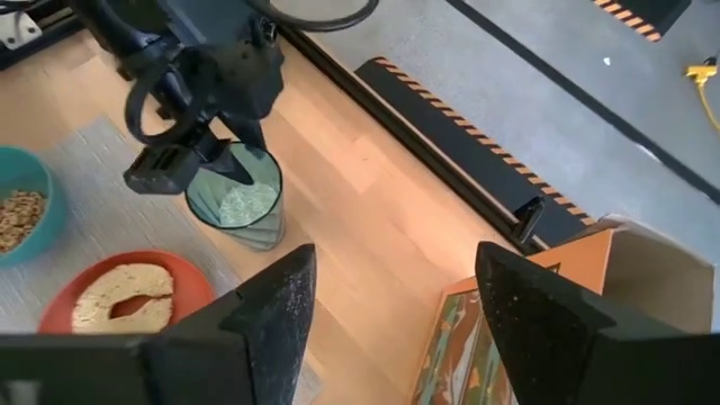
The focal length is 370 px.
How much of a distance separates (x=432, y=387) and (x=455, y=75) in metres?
1.547

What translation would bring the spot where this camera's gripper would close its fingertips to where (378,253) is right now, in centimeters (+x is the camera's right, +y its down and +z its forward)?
(1.5, 5.0, 38.1)

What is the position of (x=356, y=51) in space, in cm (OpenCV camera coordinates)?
(-1.7, -69.3, 166.2)

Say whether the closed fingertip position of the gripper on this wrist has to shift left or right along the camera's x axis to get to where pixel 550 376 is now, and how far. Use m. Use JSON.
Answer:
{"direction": "right", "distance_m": 0.027}

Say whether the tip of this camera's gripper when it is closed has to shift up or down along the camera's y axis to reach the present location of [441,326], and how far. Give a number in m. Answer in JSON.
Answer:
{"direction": "down", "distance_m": 0.122}

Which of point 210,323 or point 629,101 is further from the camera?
point 629,101

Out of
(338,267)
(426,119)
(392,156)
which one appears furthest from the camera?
(426,119)

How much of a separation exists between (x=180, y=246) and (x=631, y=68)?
2.149 meters

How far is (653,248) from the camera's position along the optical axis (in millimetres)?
202

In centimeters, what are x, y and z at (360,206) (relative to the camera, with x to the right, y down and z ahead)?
(0.1, 0.5, 51.0)

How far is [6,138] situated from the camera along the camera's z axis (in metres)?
0.506

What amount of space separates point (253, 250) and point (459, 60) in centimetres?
154.4

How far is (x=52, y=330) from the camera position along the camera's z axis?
1.324 ft

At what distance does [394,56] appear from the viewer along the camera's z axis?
1667mm

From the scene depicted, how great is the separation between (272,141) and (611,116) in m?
1.726

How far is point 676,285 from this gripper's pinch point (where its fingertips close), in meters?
0.200

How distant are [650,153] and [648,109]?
0.780 ft

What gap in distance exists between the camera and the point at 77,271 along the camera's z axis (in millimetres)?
450

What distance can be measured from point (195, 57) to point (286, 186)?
0.831ft

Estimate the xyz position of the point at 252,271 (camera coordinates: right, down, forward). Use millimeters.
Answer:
(-138, 89, 469)

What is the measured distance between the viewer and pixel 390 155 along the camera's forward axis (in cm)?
54.1

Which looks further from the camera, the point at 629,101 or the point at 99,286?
the point at 629,101

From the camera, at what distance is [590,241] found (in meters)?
0.210

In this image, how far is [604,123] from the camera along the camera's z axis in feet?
5.360

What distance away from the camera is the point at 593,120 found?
64.30 inches

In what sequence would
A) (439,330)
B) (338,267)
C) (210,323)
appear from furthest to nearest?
(338,267)
(439,330)
(210,323)

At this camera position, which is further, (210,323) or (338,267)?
(338,267)
